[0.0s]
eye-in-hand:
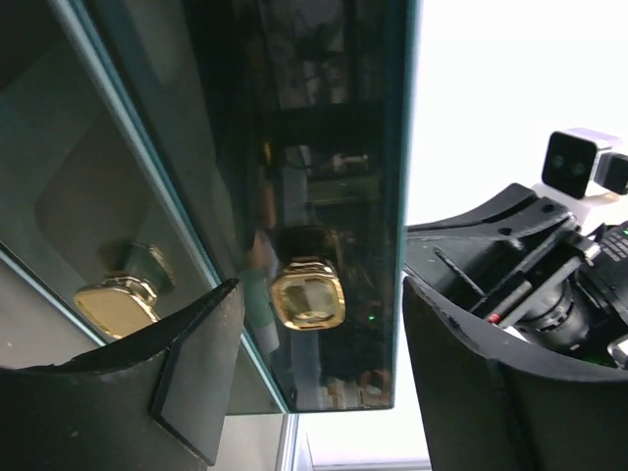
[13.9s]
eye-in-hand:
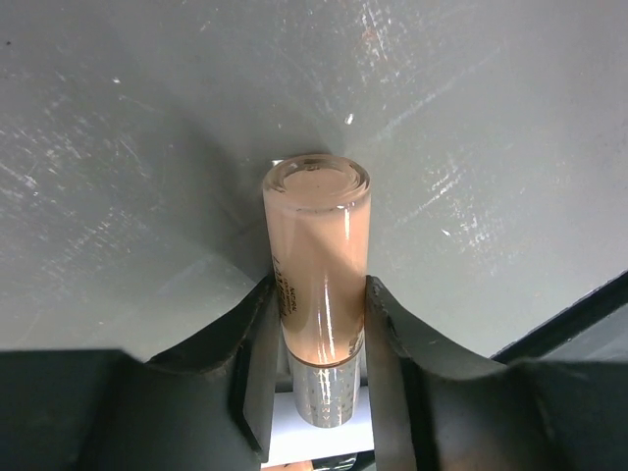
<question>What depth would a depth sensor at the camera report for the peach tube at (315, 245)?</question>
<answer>11.1 cm</answer>
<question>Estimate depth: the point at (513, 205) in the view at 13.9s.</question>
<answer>16.8 cm</answer>
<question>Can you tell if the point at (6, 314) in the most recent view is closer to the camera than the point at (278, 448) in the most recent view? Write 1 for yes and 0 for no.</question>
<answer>1</answer>
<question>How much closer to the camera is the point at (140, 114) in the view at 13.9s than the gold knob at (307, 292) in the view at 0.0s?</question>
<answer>4.7 cm</answer>
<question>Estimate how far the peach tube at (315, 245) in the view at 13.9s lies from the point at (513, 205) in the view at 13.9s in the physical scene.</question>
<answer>10.4 cm</answer>
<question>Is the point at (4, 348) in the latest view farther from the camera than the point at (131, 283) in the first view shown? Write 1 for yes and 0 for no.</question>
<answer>0</answer>
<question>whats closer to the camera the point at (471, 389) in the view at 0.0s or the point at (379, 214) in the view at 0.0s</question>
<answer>the point at (471, 389) in the view at 0.0s</answer>
